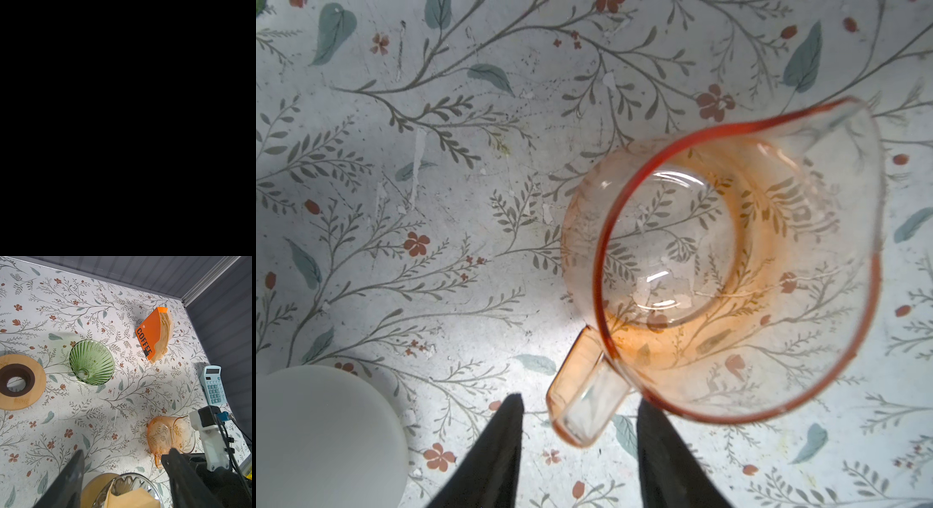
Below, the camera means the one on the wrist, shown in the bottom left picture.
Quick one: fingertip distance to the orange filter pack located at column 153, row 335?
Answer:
42.1 cm, roughly.
